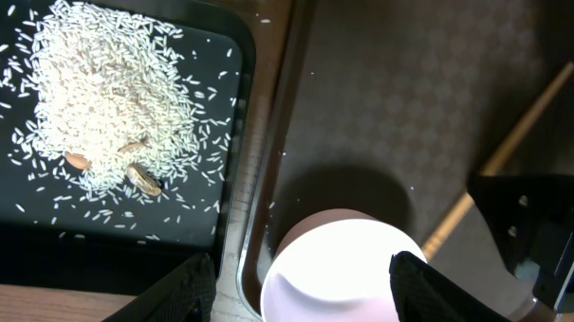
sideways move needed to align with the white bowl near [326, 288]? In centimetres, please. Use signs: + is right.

2.3

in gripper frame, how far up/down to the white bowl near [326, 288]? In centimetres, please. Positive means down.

13.8

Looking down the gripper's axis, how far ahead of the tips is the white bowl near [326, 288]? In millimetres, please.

113

